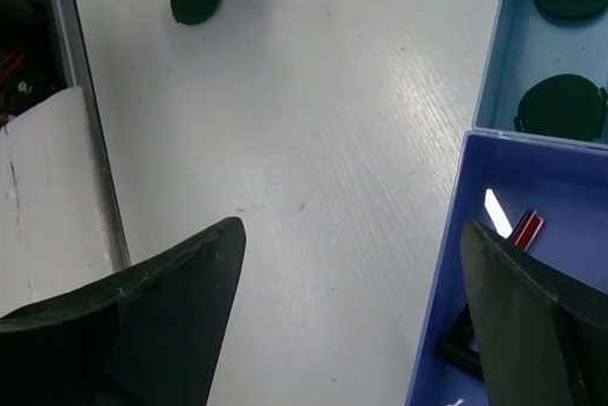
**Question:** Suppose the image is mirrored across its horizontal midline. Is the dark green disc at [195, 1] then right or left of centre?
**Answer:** Left

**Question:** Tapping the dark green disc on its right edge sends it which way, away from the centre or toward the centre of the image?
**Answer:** Away from the centre

